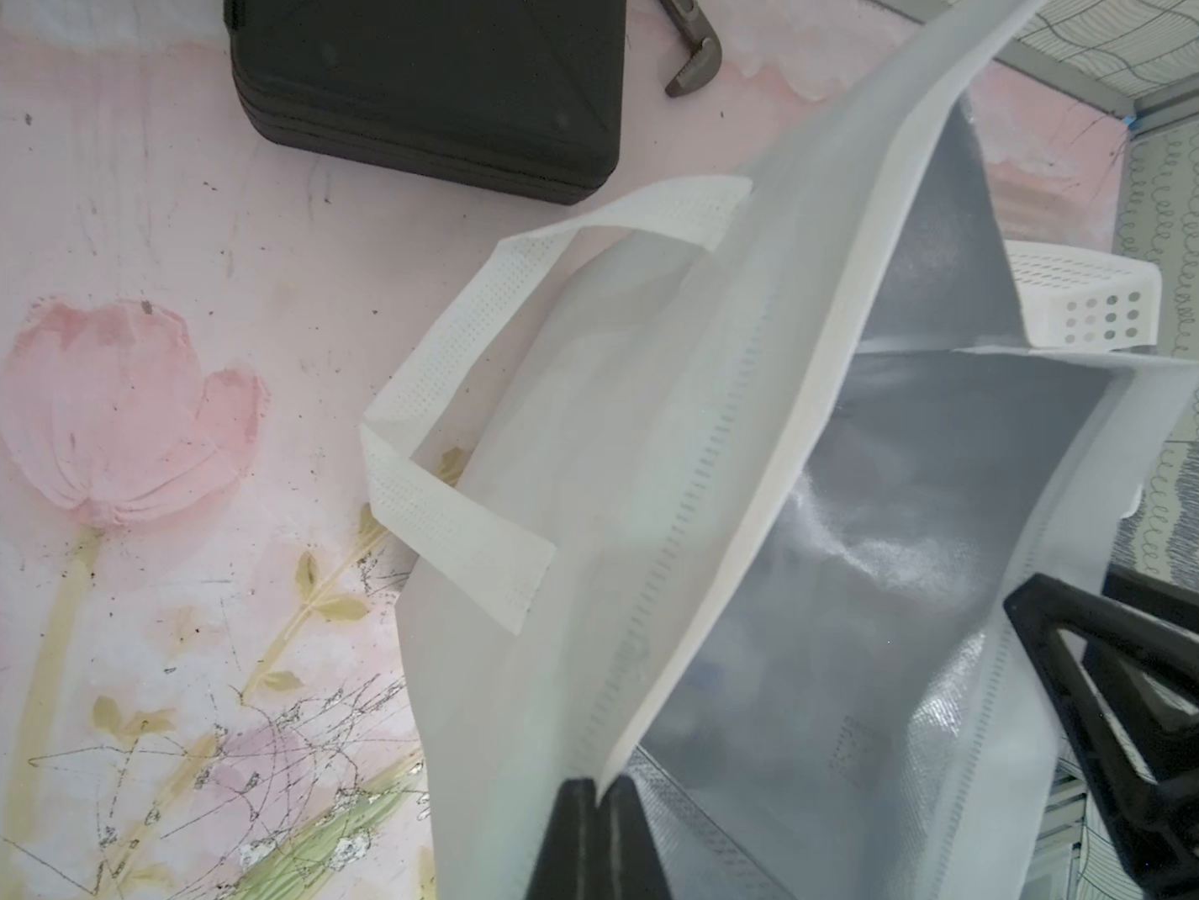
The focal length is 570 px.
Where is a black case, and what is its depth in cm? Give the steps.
Position in the image: (472, 92)
Opposite edges: (241, 101), (620, 101)
Apparent size = 620 - 241 = 379 px
Physical size: about 18.4 cm
Distance from the camera = focal length * physical size / apparent size = 570 * 18.4 / 379 = 27.7 cm
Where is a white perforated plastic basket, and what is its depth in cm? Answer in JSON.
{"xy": [1089, 295], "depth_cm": 53.8}
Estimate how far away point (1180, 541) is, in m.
0.619
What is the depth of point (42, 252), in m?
0.268
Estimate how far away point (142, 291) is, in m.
0.285
